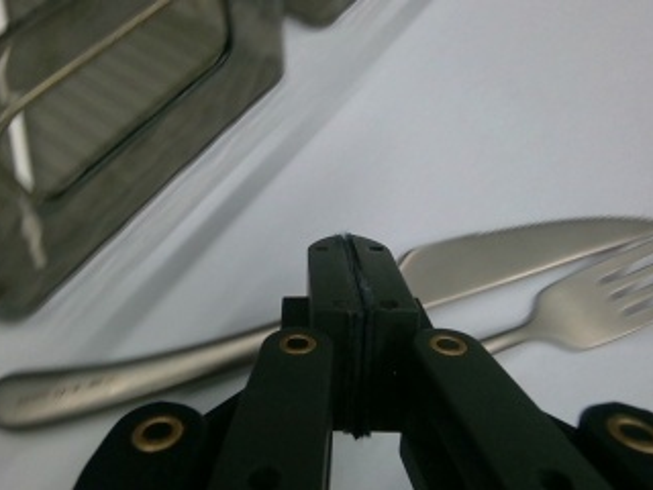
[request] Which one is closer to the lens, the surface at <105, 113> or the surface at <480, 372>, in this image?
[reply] surface at <480, 372>
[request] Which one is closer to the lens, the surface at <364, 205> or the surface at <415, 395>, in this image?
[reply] surface at <415, 395>
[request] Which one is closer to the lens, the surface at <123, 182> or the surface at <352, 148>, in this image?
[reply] surface at <123, 182>
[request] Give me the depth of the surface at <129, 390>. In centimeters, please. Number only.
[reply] 13.5
